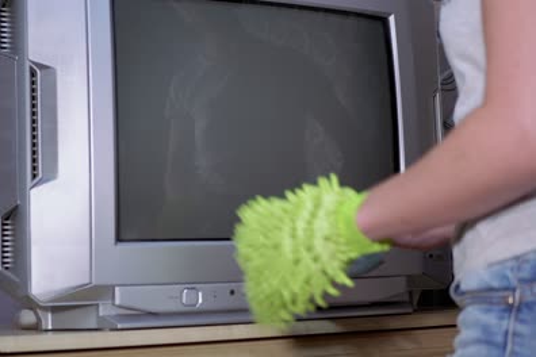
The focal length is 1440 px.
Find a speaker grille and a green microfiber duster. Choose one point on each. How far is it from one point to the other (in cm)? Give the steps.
Speaker grille: at (34, 126), depth: about 243.7 cm
Green microfiber duster: at (299, 249), depth: about 155.1 cm
Difference in the image plane: about 43.2 cm
Depth difference = 243.7 - 155.1 = 88.6 cm
Total distance = sqrt(difference in the image plane^2 + depth difference^2) = sqrt(43.2^2 + 88.6^2) = 98.6 cm
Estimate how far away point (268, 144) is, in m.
2.571
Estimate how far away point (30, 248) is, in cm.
240.9
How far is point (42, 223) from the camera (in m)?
2.415
